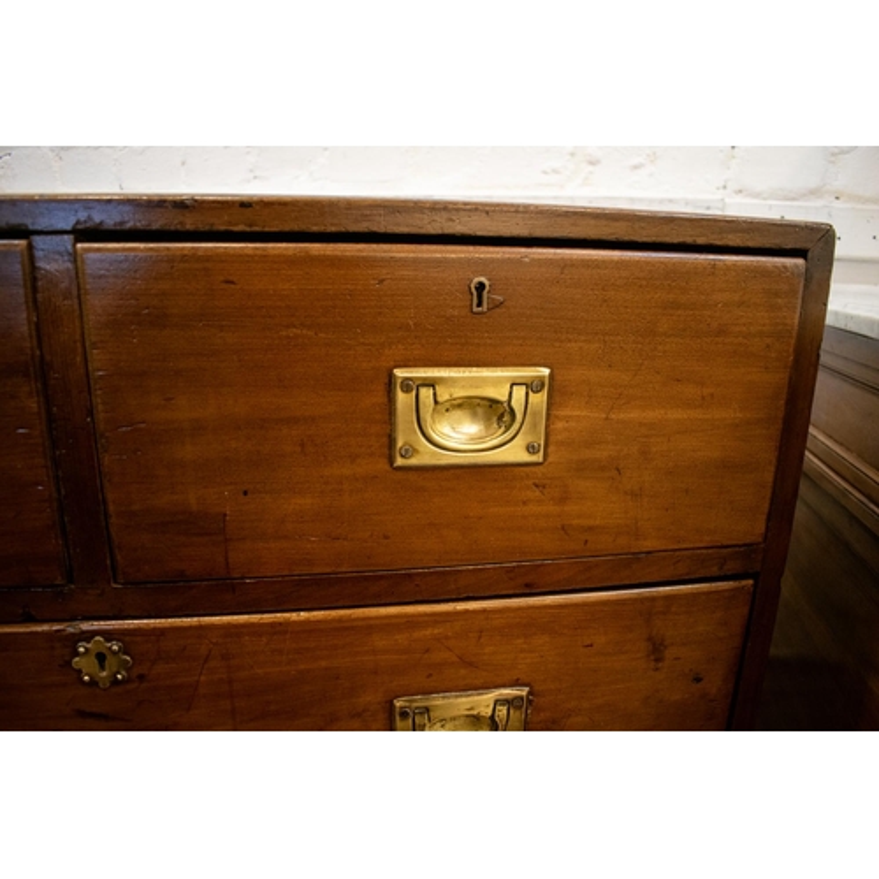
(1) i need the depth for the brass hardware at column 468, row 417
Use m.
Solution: Estimated at 0.43 m.
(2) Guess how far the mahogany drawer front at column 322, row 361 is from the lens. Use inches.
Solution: Looks like 16 in.
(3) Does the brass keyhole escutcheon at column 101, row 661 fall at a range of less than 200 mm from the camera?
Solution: no
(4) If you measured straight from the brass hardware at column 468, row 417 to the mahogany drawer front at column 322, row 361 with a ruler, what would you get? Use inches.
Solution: Best guess: 4 in.
